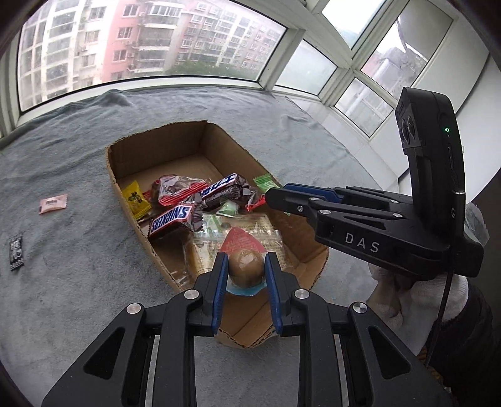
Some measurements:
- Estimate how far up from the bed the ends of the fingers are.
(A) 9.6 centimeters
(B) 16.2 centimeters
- A
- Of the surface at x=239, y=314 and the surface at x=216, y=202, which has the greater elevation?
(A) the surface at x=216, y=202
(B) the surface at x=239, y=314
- A
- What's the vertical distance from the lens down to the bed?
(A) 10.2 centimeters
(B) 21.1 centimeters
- B
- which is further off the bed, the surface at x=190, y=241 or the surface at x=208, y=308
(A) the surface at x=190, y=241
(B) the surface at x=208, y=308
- B
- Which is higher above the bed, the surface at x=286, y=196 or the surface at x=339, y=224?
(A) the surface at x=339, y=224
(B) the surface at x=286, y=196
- A
